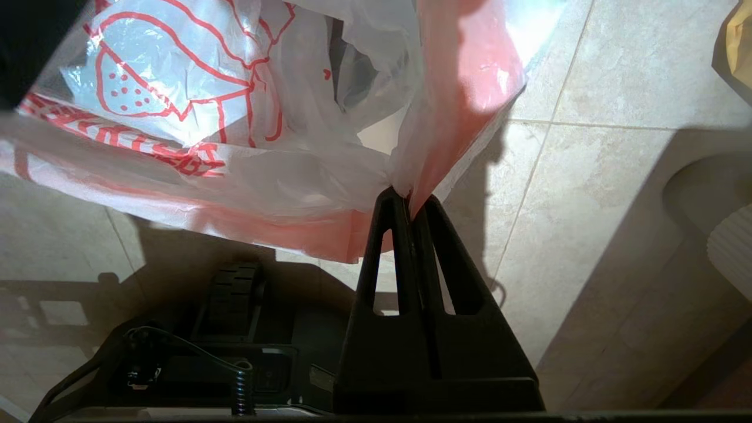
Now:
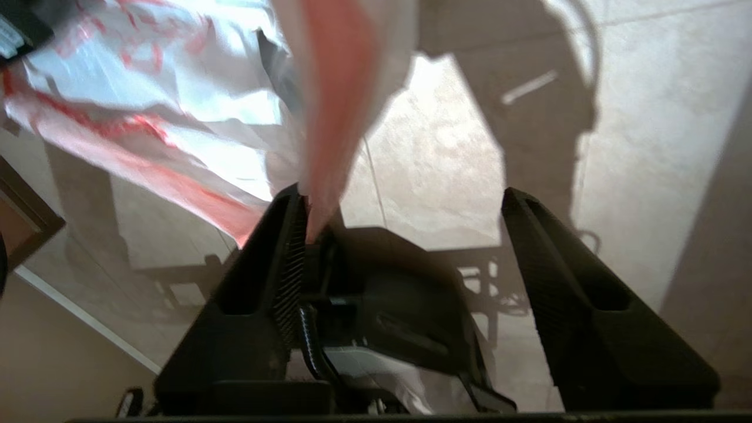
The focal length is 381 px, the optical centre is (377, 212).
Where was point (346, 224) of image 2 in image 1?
[278, 259]
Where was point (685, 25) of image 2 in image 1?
[607, 137]
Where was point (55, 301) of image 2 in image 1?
out of view
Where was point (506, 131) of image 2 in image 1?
[452, 195]
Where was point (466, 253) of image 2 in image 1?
[392, 297]
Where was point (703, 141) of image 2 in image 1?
[601, 227]
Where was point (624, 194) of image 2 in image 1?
[536, 260]
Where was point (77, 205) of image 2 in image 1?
out of view
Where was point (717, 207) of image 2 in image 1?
[600, 279]
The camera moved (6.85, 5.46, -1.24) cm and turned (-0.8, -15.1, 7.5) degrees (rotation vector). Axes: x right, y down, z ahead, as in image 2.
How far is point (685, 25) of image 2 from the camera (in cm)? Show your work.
Match in image 1: (607, 137)
Lens distortion: small
Without the rotation = (607, 137) rotated by (0.8, 15.1, -7.5) degrees = (759, 69)
Disparity in x = 759 - 685 = 74 px
Pixels from centre = 759 - 377 = 382 px
Depth = (focal length × move right - pixels from centre × move ahead) / disparity = (381 × 6.85 - 382 × (-1.24)) / 74 = (2609.85 - (-473.68)) / 74 = 3083.53 / 74 = 41.7 cm
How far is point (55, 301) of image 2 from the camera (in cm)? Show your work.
Match in image 1: out of view, so can't triangulate
Depth ≈ 85.0 cm
